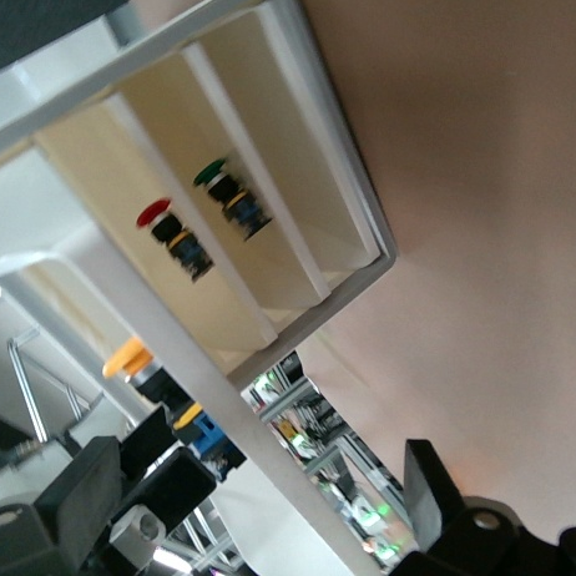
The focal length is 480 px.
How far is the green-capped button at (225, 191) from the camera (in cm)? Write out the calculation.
True span ≈ 7.8 cm
Endpoints: (205, 167), (258, 231)
Apparent span = sqrt((258 - 205)^2 + (231 - 167)^2) = 83 px
Depth = focal length * true span / apparent span = 480 * 7.8 / 83 = 45.1 cm
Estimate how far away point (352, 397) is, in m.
1.18
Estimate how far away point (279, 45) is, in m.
0.37
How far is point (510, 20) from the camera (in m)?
0.23
